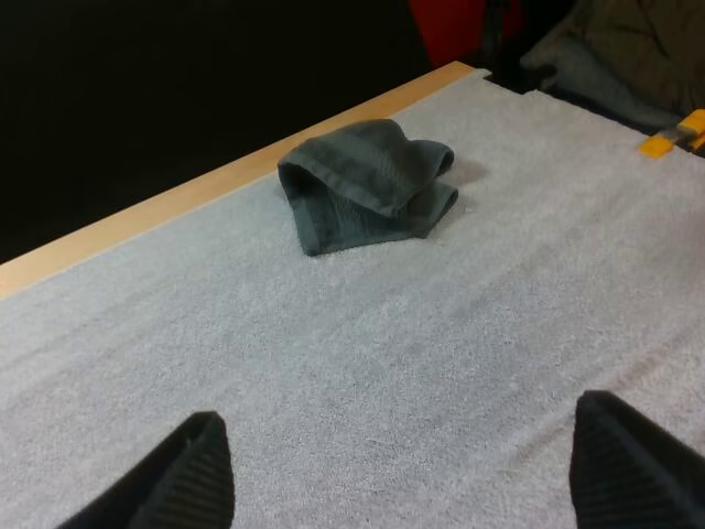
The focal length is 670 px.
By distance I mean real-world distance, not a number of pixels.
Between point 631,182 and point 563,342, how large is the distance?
242 mm

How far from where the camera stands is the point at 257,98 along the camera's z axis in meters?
0.982

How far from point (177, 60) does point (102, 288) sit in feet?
1.437

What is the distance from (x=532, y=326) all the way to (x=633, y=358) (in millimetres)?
76

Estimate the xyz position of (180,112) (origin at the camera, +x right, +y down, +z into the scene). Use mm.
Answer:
(-258, -225, 929)

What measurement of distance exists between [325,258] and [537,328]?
0.642 feet

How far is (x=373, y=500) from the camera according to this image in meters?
0.419

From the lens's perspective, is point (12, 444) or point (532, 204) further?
point (532, 204)

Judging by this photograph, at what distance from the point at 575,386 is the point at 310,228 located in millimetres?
279

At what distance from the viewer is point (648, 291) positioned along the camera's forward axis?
0.545m

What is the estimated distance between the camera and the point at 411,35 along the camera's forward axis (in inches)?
43.58

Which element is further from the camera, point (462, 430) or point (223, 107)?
point (223, 107)

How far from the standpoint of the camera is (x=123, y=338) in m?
0.538

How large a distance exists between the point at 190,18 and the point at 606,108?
0.541 meters

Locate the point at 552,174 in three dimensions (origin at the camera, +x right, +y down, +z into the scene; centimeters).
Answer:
(18.8, -10.3, 68.5)

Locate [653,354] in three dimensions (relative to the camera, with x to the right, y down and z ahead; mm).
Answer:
(209, 57, 494)

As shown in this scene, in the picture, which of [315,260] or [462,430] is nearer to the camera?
[462,430]

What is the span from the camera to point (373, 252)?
0.605 metres

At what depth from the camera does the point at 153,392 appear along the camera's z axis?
495mm

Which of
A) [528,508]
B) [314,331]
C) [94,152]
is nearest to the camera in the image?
[528,508]

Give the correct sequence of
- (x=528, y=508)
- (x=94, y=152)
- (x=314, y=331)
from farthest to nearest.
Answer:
(x=94, y=152), (x=314, y=331), (x=528, y=508)

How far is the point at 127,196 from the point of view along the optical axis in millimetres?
923

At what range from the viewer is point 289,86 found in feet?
3.289
